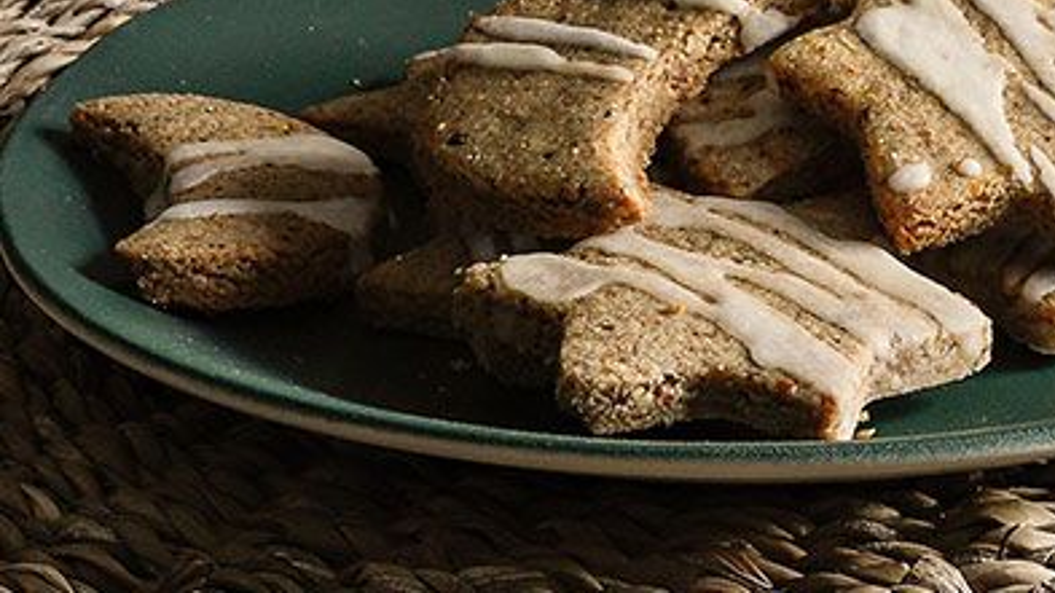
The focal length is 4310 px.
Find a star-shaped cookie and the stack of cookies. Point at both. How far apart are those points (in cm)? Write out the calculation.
Star-shaped cookie: pixel (723, 320), depth ≈ 55.9 cm
Stack of cookies: pixel (806, 162), depth ≈ 59.9 cm
Offset across the image ≈ 2.2 cm
Depth offset = 59.9 − 55.9 = 4.0 cm
Total distance = √(offset across the image² + depth offset²) = √(2.2² + 4.0²) = 4.6 cm
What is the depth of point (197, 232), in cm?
58.8
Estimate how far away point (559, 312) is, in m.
0.56
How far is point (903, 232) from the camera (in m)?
0.57
